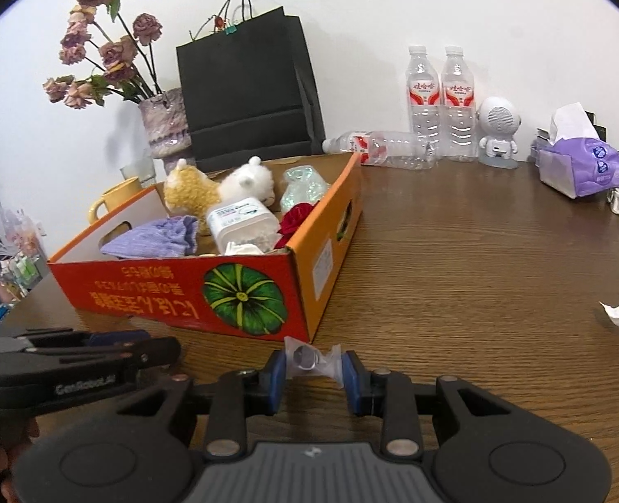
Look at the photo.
What's the distance from my viewpoint to the black bag at pixel [248, 92]? Roughly is fine.
Answer:
approx. 505 millimeters
distance camera the disc at pixel [308, 357]
Roughly is fine.
Answer:
approx. 136 millimeters
Do you think pixel [421, 331] or pixel [491, 74] is closer to the camera?
Answer:
pixel [421, 331]
How far is pixel [164, 296] from me, looking through this camera? Roughly is fine.
Answer:
approx. 211 millimeters
Estimate the camera's range to pixel [350, 292]. Roughly is fine.
Answer:
approx. 236 millimeters
Which object has the greater depth, pixel [441, 51] or pixel [257, 343]?
Answer:
pixel [441, 51]
